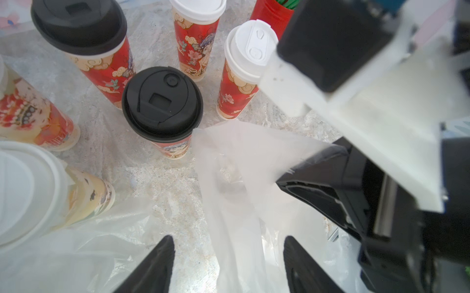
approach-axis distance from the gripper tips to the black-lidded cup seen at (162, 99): 12.3 centimetres
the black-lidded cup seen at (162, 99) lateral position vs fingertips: Left 7.6 centimetres
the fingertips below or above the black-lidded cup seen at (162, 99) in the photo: Below
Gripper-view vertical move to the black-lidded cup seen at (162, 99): Up
